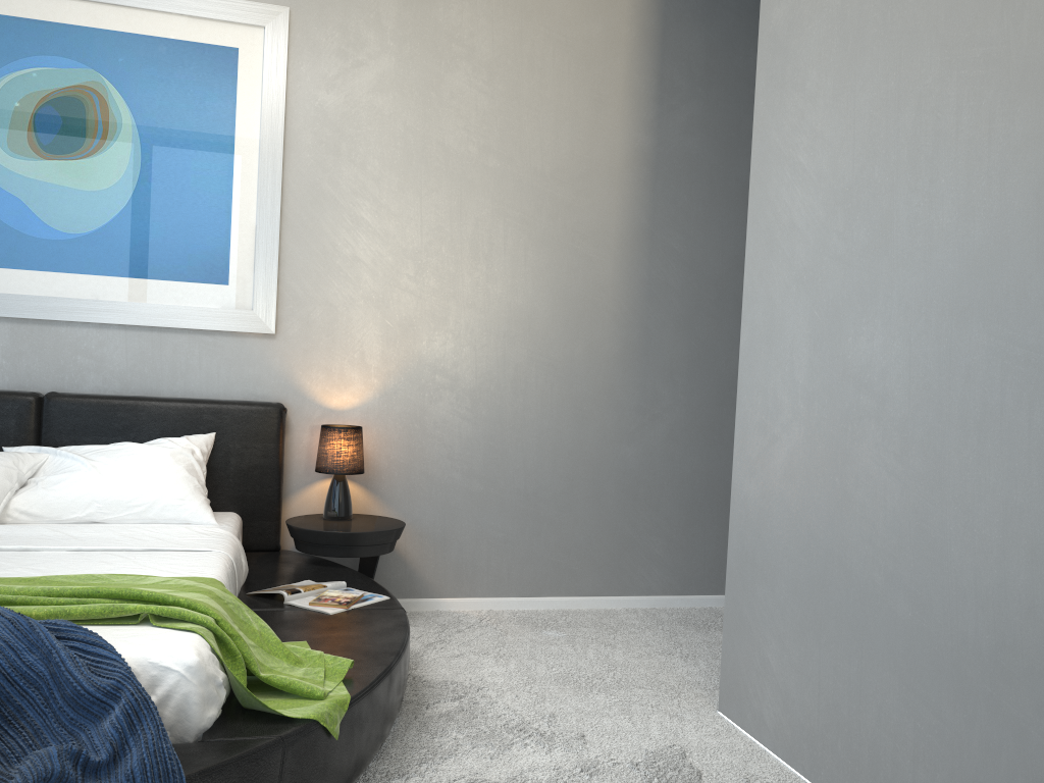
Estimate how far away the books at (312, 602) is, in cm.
315.3
